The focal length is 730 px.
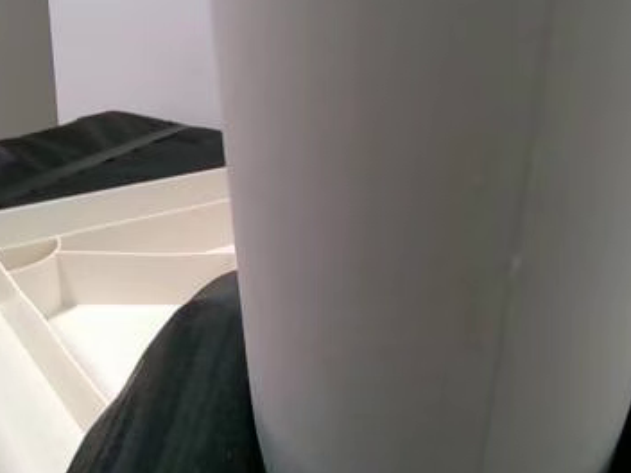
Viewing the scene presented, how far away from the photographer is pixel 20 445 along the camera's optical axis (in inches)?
11.46

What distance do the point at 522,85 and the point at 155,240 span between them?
1.328 ft

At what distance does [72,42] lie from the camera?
84.4 centimetres

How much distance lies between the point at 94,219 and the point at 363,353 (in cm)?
43.8

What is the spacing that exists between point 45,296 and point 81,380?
80mm

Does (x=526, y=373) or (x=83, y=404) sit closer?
(x=526, y=373)

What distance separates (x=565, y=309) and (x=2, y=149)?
0.695 meters

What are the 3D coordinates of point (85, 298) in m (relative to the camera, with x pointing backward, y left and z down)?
(-0.381, 0.119, 0.032)

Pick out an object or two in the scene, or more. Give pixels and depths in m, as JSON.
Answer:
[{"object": "close white table leg", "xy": [475, 146], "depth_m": 0.054}]

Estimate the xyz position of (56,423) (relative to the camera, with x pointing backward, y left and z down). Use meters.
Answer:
(-0.304, 0.106, 0.076)

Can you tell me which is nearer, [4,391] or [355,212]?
[355,212]

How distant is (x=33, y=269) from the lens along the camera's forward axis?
377 millimetres

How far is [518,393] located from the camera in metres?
0.054

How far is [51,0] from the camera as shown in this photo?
0.838 meters

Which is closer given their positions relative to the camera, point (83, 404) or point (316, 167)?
point (316, 167)

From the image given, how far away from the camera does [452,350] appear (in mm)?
53

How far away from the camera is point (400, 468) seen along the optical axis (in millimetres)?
57

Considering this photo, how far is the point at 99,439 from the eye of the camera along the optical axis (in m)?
0.062
